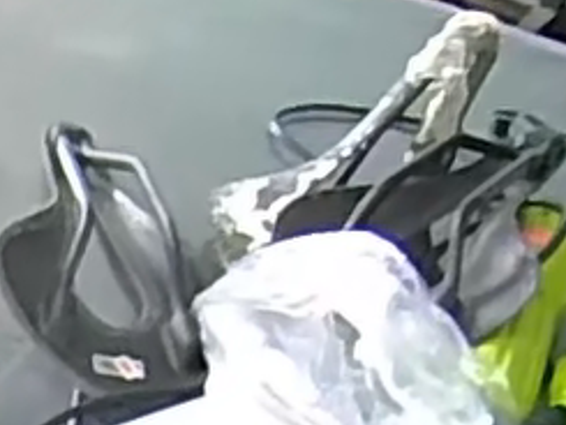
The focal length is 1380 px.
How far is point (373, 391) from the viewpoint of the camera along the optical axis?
560 millimetres

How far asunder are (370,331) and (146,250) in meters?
0.183

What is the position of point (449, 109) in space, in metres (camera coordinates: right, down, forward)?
(0.088, -0.056, 0.776)

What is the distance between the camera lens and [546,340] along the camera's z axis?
67.3 cm

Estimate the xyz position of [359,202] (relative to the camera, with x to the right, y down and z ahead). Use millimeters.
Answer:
(37, -5, 700)

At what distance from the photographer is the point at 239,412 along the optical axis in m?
0.593

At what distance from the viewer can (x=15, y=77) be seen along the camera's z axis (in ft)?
2.909

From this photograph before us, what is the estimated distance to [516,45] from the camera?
3.212 feet

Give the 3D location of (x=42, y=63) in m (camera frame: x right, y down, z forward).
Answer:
(-0.159, -0.099, 0.906)

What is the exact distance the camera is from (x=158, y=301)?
68.8 centimetres

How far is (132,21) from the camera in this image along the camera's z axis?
0.975 metres

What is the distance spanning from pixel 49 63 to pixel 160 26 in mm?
102

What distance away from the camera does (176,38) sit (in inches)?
37.83

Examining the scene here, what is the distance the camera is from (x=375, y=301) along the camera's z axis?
0.576 metres

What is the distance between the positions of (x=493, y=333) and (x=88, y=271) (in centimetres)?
19.8
